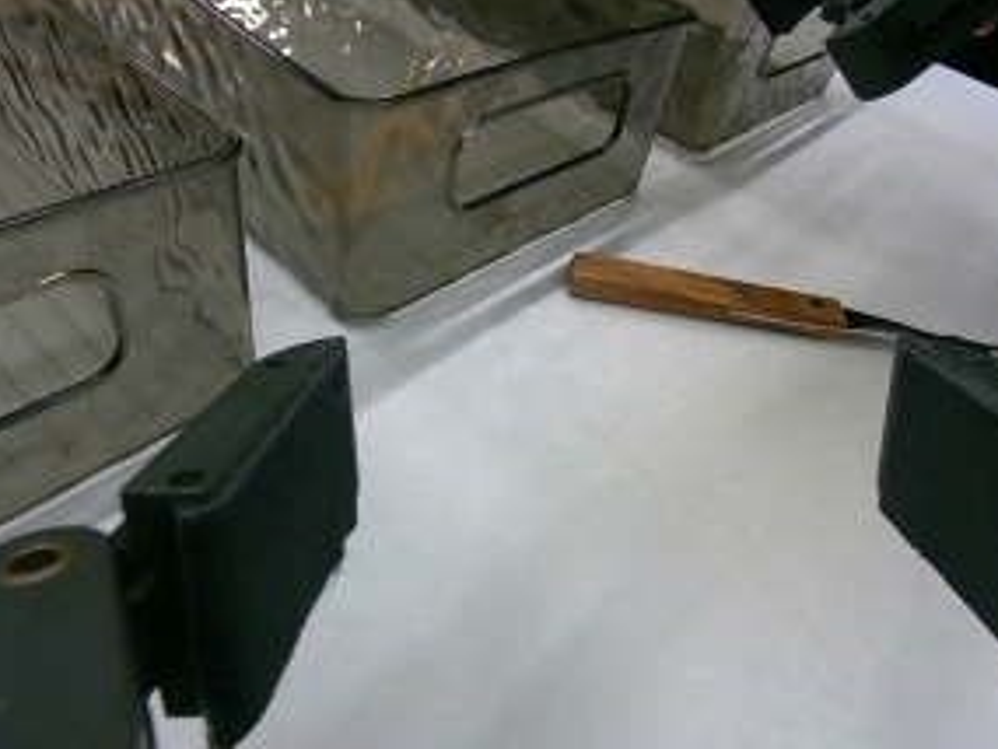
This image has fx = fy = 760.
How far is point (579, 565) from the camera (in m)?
0.191
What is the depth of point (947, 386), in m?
0.086
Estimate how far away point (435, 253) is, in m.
0.240
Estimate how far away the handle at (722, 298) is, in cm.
26.9
